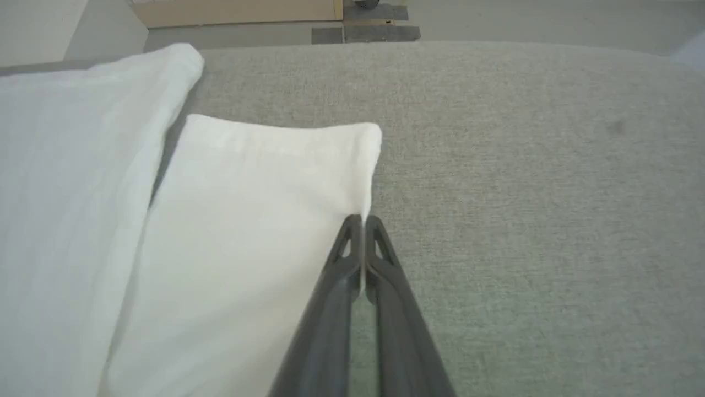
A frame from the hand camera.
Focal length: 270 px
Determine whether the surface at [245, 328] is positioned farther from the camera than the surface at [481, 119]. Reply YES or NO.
NO
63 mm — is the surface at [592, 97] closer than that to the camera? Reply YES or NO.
NO
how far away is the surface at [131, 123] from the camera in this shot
about 130 mm
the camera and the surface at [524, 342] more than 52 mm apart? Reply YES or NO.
YES
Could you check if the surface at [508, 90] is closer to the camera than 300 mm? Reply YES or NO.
YES
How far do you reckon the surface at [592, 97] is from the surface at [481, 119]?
about 72 mm
